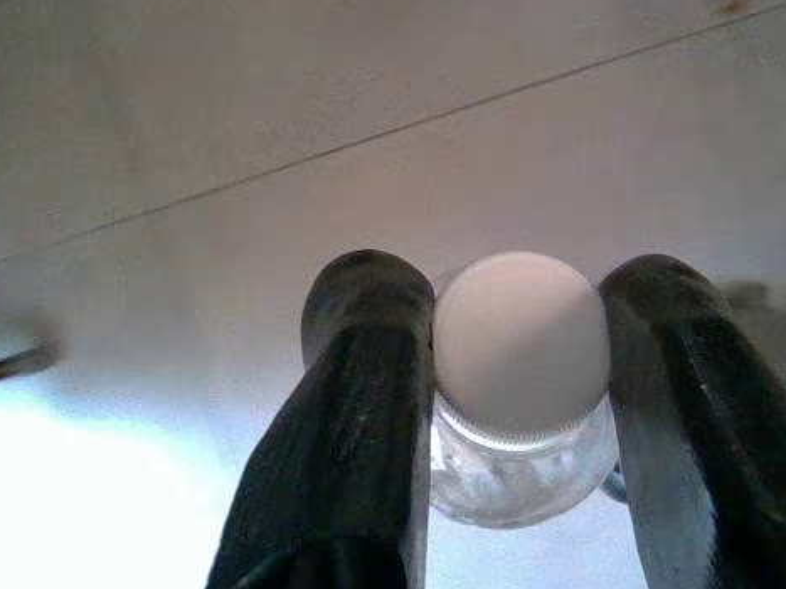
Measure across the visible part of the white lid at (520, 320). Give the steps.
Physical size ~ 2.6 cm
Edges: (520, 253), (520, 435)
Size in the image = 435 - 253 = 182 px
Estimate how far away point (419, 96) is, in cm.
67.2
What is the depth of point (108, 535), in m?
0.803
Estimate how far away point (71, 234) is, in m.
0.791
